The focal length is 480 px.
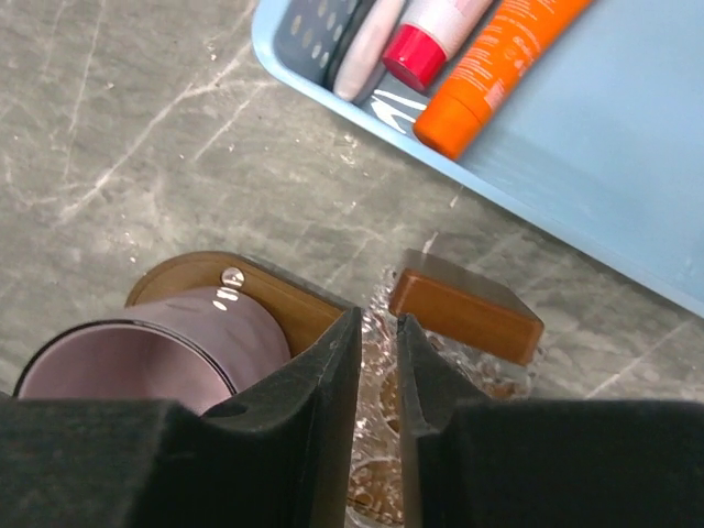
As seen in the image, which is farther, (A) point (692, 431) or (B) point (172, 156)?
(B) point (172, 156)

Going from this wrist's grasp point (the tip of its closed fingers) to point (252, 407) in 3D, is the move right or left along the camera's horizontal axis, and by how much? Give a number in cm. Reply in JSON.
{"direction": "left", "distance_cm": 2.4}

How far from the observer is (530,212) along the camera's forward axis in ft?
0.597

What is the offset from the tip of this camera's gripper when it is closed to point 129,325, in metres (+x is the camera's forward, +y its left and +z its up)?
(0.027, 0.086, -0.004)

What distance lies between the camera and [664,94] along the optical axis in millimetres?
242

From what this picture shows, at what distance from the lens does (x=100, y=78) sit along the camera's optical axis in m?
0.281

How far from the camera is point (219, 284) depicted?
0.261m

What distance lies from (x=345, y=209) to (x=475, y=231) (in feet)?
0.246

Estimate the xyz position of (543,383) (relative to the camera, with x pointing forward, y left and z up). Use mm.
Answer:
(275, -114, -71)

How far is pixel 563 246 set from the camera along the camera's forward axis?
26.2 cm

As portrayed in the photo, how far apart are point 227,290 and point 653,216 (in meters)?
0.235

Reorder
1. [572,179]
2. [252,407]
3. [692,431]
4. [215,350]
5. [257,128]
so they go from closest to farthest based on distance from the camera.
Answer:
[692,431]
[252,407]
[215,350]
[572,179]
[257,128]

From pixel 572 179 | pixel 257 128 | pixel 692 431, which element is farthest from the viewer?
pixel 257 128

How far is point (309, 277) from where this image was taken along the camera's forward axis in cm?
28.3

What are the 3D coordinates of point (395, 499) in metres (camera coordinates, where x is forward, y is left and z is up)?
(0.205, -0.019, -0.102)

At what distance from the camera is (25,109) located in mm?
289

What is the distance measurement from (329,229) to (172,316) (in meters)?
0.111

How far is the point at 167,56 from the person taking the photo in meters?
0.275

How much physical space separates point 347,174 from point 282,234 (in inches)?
2.02

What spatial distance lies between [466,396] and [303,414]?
2.9cm

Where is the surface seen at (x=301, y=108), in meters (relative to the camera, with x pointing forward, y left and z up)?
(0.269, 0.027, 0.087)

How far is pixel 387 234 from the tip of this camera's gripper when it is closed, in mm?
130

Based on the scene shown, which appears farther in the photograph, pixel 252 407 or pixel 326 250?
pixel 326 250

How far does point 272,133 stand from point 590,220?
0.185m

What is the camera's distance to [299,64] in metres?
0.216

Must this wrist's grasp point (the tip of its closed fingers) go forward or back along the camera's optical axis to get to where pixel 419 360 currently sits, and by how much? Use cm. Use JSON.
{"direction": "back", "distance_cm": 4.9}

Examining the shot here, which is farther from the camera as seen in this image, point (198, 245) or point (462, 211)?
point (198, 245)
